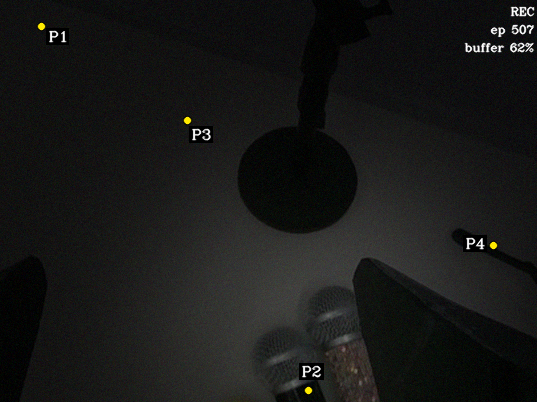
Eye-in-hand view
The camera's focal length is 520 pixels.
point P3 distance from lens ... 54.3 cm.
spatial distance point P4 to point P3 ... 32.0 cm.
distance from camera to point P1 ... 59.7 cm.
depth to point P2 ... 38.4 cm.
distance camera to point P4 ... 49.6 cm.
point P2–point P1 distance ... 50.9 cm.
